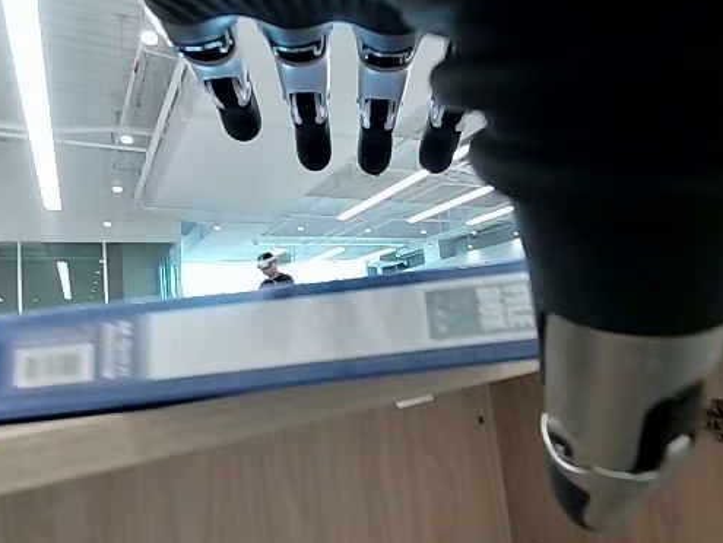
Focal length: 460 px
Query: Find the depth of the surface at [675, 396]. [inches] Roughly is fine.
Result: Looks like 3 in.
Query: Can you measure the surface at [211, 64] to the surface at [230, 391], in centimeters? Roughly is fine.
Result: Roughly 11 cm in a straight line.
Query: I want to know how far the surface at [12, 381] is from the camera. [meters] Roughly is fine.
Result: 0.16 m.
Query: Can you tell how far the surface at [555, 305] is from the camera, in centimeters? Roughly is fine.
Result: Roughly 8 cm from the viewpoint.
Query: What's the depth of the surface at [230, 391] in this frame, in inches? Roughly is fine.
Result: 7 in, roughly.
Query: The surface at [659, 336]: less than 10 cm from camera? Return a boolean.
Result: true
